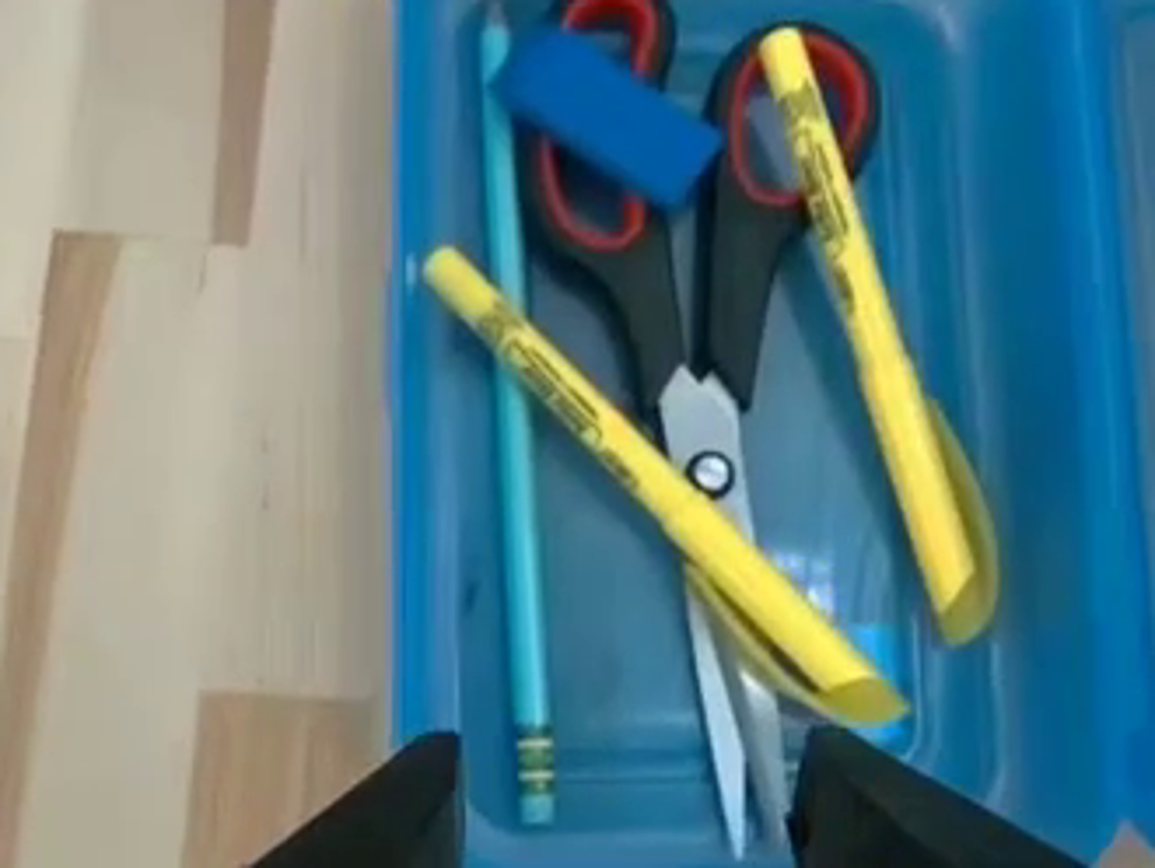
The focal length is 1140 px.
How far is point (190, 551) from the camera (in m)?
0.246
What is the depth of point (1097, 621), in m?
0.225
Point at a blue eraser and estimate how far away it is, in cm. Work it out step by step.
Pixel: (596, 110)
Edge pixels: (511, 49), (698, 177)
Apparent size = √((698 − 511)² + (177 − 49)²) = 227 px
Physical size ≈ 5.0 cm
Depth = focal length × physical size / apparent size = 1140 × 5.0 / 227 = 25.1 cm
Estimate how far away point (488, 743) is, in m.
0.242
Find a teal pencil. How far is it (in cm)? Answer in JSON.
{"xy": [512, 442], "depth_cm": 24.5}
